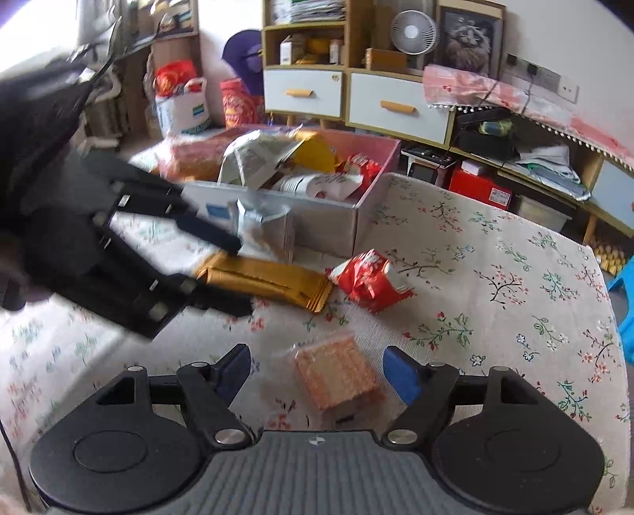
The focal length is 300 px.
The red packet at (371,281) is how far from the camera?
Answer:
16.9 cm
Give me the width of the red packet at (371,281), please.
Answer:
3.3 cm
